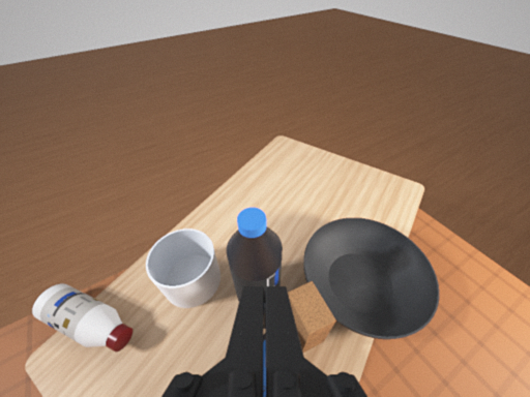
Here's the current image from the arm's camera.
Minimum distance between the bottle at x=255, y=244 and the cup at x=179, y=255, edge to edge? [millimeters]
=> 29
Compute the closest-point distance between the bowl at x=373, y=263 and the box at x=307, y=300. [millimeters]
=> 6
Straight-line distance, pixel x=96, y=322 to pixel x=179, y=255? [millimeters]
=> 137
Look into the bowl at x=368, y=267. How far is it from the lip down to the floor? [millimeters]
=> 44
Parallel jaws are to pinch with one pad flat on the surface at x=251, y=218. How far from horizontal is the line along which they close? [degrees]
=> 90
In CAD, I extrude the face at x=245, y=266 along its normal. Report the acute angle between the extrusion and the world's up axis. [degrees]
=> 61
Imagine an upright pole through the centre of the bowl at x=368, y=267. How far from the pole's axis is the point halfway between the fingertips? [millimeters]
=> 193
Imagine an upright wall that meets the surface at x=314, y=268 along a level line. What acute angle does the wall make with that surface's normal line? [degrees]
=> 41
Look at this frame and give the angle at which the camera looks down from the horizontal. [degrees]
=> 47
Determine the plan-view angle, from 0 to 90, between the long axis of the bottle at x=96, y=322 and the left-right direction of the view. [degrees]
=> 22
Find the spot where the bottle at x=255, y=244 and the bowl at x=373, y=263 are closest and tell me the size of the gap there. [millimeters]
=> 35
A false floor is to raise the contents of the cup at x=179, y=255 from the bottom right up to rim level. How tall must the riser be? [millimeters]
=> 72
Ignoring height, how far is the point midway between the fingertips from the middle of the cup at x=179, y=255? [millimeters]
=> 182
